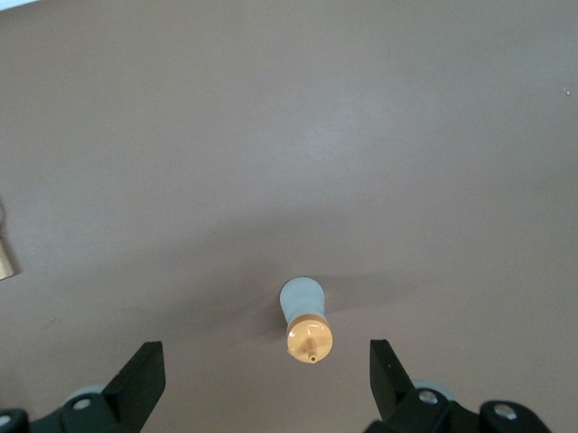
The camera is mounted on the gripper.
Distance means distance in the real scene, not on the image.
Query: Work out how far pixel (314,137) is from pixel (330,207).
Result: ~11.1 cm
Query: Work out how far pixel (86,319) is from pixel (224,264).
Result: ~24.2 cm
Query: Work out how far pixel (7,259) is from pixel (226,152).
Result: ~38.1 cm
Query: distance camera pixel (224,264)
Result: ~55.7 cm
Query: How far does pixel (86,319) lie from the point of view of this shot?
Result: ~56.0 cm
Query: From where this photo was taken, how far away is pixel (223,413)?
Result: ~58.1 cm
Query: what depth is pixel (7,259) at
Result: ~54.1 cm
Query: In this picture, how far from the camera is pixel (226,152)?
Result: ~54.0 cm
